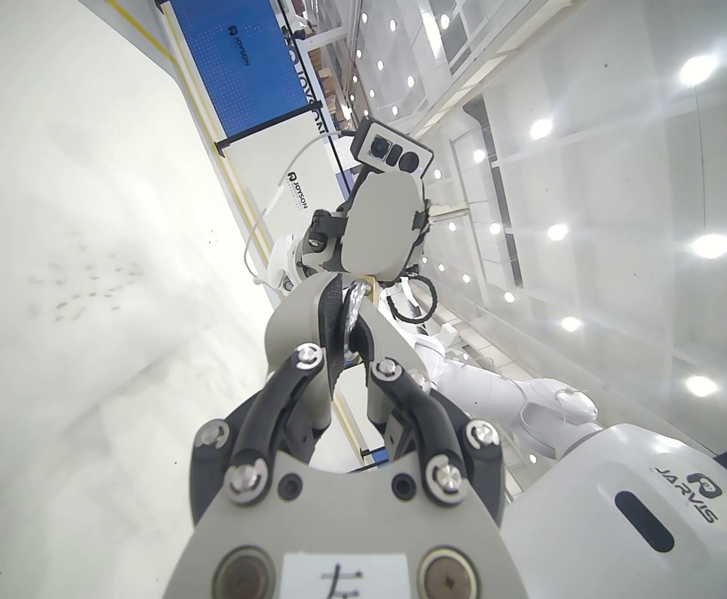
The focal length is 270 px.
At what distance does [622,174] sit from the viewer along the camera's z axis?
310.3cm

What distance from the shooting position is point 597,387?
4248mm

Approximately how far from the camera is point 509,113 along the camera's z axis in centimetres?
403.8

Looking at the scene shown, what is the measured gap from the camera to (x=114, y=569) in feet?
0.52

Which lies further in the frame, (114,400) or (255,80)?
(255,80)

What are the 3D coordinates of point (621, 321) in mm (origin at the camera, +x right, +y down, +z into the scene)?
(3880, 319, 3709)

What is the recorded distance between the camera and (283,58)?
2.43m

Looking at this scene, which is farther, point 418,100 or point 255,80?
point 418,100

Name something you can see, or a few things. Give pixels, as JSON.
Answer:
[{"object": "key", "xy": [449, 211]}]

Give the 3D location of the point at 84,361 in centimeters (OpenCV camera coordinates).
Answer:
(-19.8, 4.6, 18.8)

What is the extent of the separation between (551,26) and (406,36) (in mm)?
2506

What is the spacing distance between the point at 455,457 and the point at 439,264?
713.0cm

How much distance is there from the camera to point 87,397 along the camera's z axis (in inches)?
7.18

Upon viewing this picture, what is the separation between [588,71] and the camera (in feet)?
9.75

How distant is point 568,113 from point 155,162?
4901mm

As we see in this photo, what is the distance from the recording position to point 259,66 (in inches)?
96.20

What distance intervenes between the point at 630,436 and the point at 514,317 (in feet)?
19.14

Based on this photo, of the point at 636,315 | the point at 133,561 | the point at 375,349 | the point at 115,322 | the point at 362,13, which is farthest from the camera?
the point at 362,13
